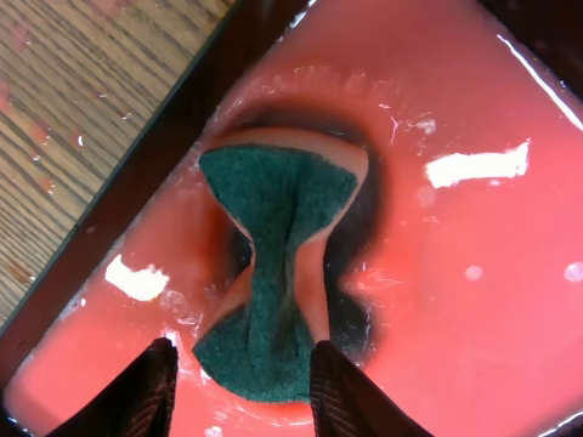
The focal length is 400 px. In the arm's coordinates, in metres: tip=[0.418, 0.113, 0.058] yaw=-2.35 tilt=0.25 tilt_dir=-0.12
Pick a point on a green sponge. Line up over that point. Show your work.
Green sponge: pixel (284, 192)
Going straight down, the gripper lands at: (256, 301)
Gap right in the picture ≈ 0.007 m
Gap up in the picture ≈ 0.035 m
Picture right, in the arm's axes = (cos(yaw), sin(yaw)) = (cos(-2.35), sin(-2.35)) = (-0.703, -0.711)
Picture up, in the arm's axes = (-sin(yaw), cos(yaw)) = (0.711, -0.703)
Move = gap right · picture right + gap up · picture up = 0.007 · (-0.703, -0.711) + 0.035 · (0.711, -0.703) = (0.020, -0.030) m
New position = tip + move = (0.418, 0.113) + (0.020, -0.030) = (0.438, 0.083) m
Length of the move = √(0.020² + (-0.030)²) = 0.036 m
Lined up before the move (within 0.02 m)? 0.036 ≥ 0.02, so no
